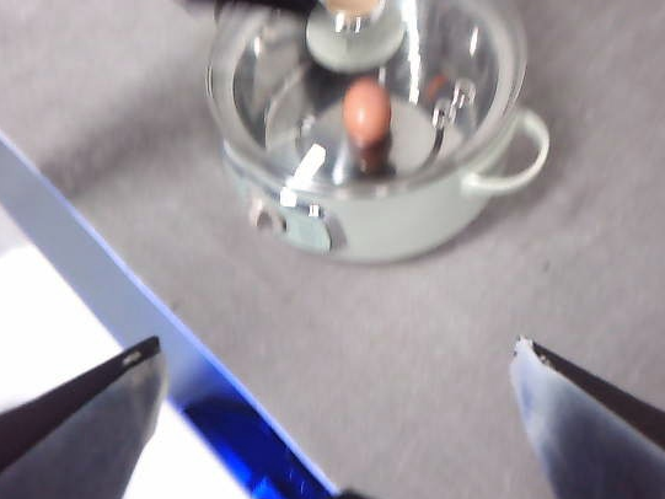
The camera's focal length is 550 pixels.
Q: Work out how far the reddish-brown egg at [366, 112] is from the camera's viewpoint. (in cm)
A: 45.7 cm
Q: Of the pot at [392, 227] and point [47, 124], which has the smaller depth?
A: the pot at [392, 227]
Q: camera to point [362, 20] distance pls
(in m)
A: 0.366 m
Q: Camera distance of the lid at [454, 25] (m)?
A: 0.443 m
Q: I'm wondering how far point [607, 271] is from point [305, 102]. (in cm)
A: 30.8 cm
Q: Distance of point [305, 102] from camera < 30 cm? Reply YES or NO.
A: NO
